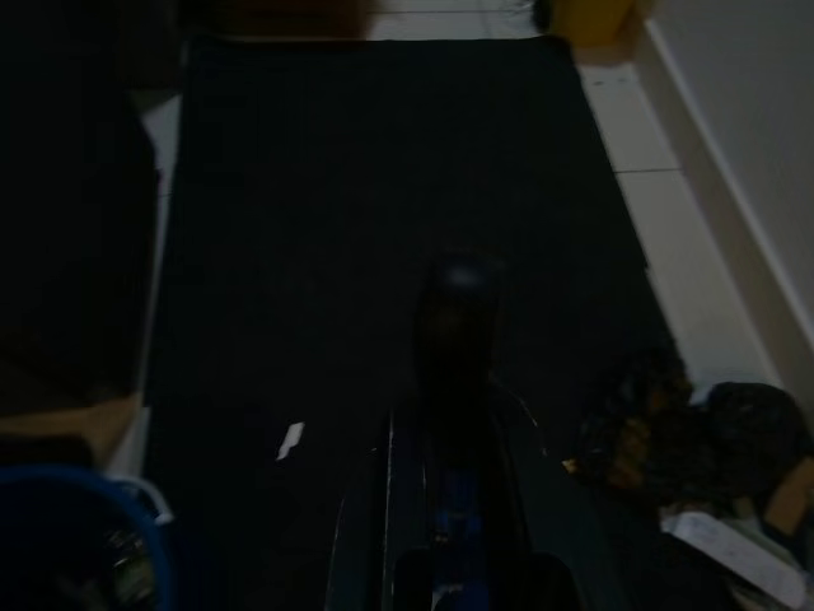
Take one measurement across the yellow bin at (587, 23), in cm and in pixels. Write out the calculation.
Physical size ≈ 15.5 cm
Opposite edges: (551, 23), (622, 23)
Apparent size = 622 − 551 = 71 px
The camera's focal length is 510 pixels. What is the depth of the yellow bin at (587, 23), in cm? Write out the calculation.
Depth = focal length × physical size ÷ apparent size = 510 × 15.5 ÷ 71 = 111.3 cm
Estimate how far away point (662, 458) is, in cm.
70.1
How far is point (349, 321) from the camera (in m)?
0.822
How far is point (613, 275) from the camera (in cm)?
89.2
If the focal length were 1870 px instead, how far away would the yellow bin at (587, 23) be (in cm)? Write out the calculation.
Depth = focal length × physical size ÷ apparent size = 1870 × 15.5 ÷ 71 = 408.2 cm
